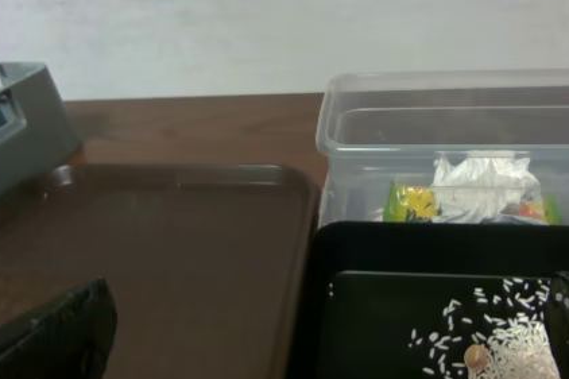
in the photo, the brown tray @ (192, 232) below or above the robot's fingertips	above
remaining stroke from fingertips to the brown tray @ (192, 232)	23.9 cm
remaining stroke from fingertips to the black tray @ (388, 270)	18.5 cm
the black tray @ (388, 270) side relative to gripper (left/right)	right
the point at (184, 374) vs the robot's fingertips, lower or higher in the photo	lower
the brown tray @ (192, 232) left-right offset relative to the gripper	11.1 cm left
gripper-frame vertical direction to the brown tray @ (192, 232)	down
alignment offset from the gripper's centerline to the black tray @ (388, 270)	4.9 cm right and 13.9 cm down
